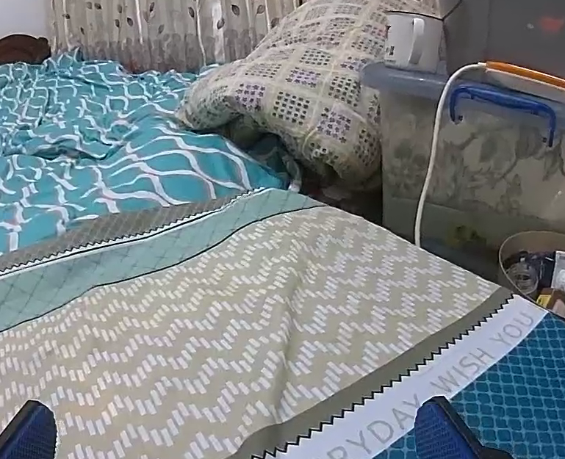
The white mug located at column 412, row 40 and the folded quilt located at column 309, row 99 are 21.3 centimetres apart.
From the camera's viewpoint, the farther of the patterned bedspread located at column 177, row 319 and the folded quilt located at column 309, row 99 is the folded quilt.
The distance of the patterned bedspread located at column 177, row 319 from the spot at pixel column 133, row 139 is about 65.4 centimetres.
